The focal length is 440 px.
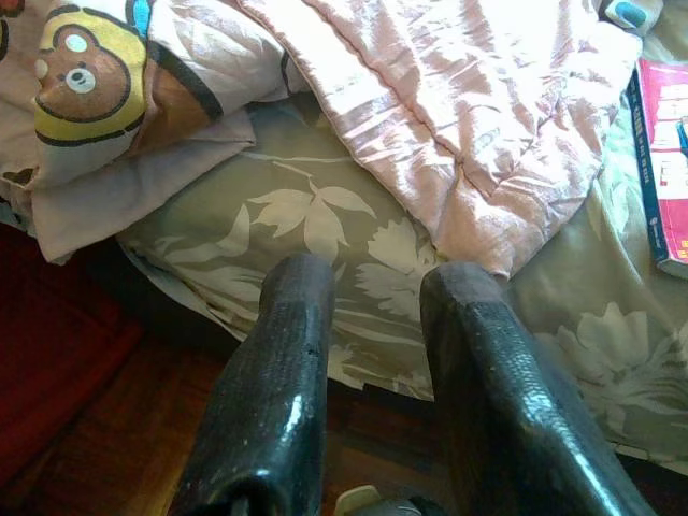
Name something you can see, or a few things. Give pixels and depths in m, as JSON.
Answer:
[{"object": "leaf-patterned sheet", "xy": [312, 214], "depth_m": 0.303}]

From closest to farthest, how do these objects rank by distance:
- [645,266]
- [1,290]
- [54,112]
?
[54,112] < [645,266] < [1,290]

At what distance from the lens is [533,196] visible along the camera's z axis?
0.269 metres

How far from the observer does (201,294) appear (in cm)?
40.9

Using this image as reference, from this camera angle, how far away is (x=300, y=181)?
0.301 m

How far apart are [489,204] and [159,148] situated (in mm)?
214

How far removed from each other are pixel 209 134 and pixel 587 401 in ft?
1.182

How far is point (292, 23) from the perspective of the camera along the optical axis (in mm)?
280

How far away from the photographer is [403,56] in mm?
299

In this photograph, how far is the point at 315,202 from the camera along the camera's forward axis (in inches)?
11.87

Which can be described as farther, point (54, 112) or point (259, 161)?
point (259, 161)

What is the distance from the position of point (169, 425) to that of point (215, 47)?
1.762ft

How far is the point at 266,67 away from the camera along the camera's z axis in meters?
0.269

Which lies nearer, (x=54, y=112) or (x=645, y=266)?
(x=54, y=112)

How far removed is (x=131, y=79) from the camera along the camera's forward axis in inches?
9.31

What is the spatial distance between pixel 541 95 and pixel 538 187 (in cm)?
8.4

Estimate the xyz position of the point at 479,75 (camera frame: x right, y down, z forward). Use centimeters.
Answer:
(9.4, -13.0, 30.6)

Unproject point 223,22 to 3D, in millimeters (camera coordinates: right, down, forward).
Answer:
(-75, -143, 260)
